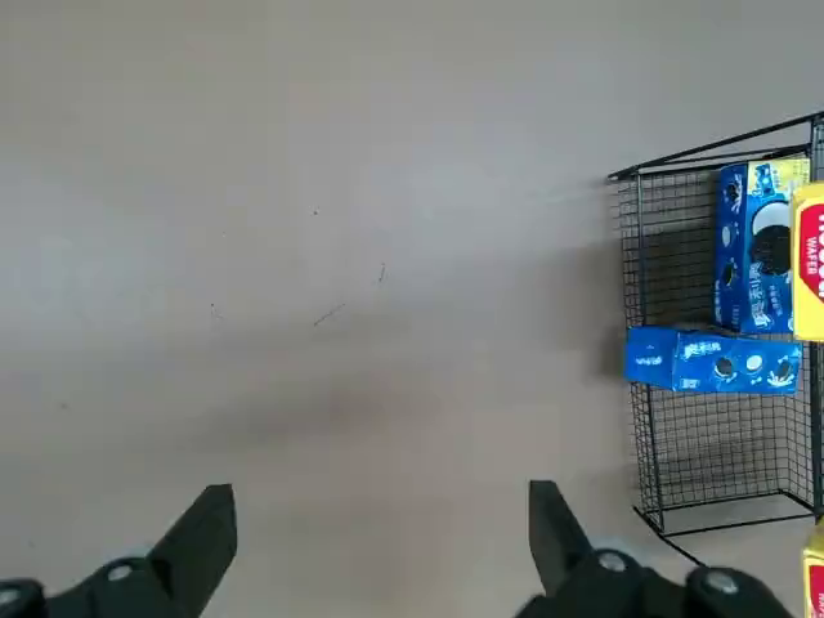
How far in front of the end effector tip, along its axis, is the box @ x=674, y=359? Roughly 29.5 cm ahead of the tips.
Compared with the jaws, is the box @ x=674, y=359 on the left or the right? Going by the photo, right.
